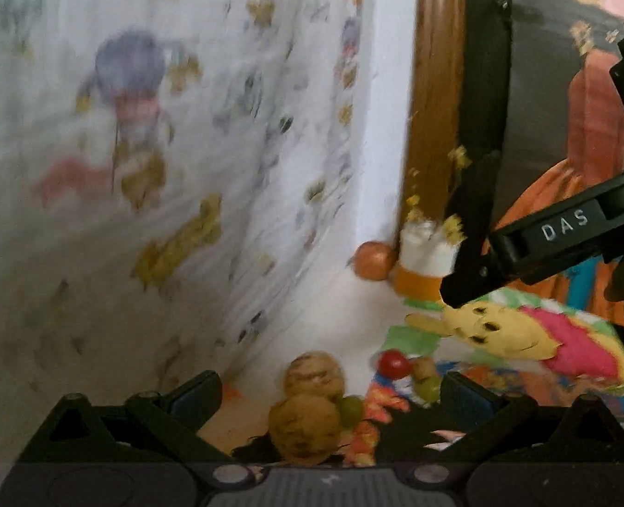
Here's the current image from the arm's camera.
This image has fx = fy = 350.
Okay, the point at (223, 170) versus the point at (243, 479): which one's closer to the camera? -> The point at (243, 479).
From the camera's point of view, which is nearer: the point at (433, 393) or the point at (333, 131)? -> The point at (433, 393).
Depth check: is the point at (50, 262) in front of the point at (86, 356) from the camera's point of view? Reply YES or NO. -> YES.
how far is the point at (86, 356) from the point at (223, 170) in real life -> 13.2 centimetres.
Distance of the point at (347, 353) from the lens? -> 36.5 centimetres.
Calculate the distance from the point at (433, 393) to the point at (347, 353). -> 10.8 centimetres.
